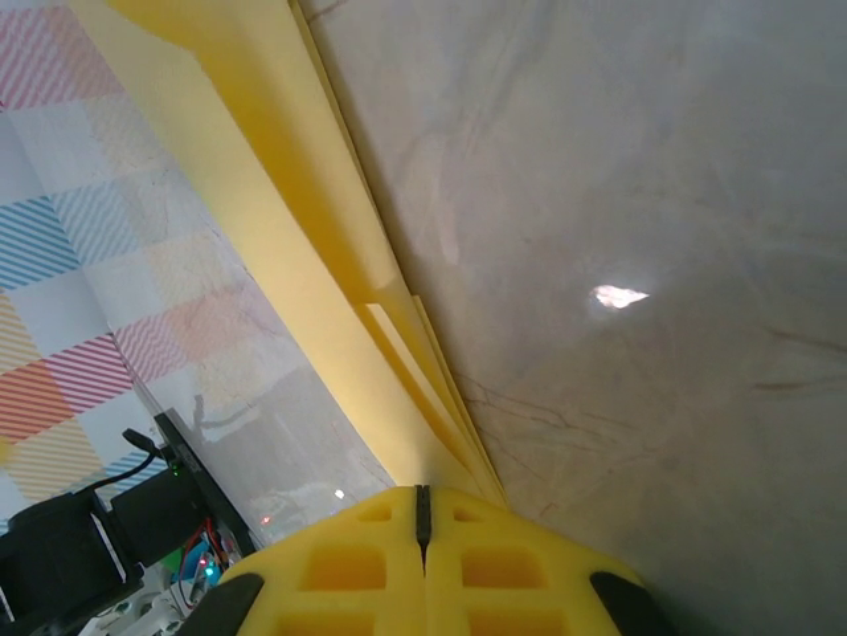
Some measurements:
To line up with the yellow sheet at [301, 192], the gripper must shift left.
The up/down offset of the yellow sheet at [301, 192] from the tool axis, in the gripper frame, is 56 millimetres up.
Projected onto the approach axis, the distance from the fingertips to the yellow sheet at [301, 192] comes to 9 millimetres.
